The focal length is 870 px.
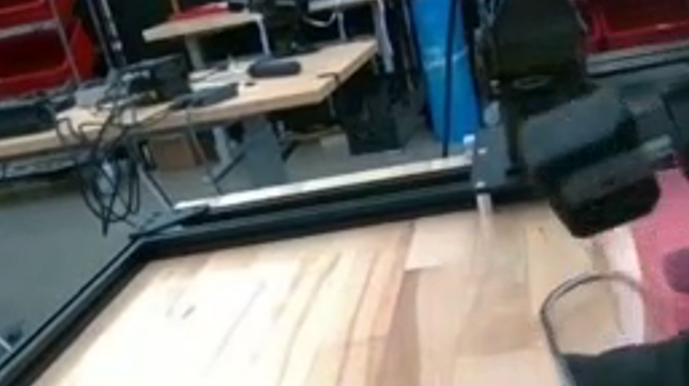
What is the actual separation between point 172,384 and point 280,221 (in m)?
0.27

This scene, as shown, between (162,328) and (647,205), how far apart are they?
468mm

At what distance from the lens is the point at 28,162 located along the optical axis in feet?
8.04

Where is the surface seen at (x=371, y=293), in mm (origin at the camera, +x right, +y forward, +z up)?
(21, 636, -74)

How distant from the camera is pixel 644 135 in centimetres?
26.0

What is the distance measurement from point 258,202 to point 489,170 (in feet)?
0.79

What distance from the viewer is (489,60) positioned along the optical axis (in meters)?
0.73

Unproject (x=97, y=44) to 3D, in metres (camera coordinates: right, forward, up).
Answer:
(-1.288, 4.955, 0.768)

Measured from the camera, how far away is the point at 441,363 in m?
0.51

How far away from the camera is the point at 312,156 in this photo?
10.727 ft

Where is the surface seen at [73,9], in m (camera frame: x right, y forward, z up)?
(-1.390, 4.901, 0.935)

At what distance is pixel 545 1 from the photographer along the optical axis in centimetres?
67.7

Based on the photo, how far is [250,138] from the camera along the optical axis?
265.1 centimetres

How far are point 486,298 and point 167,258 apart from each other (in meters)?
0.36

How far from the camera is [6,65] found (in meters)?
5.17

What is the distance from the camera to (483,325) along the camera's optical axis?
21.37 inches
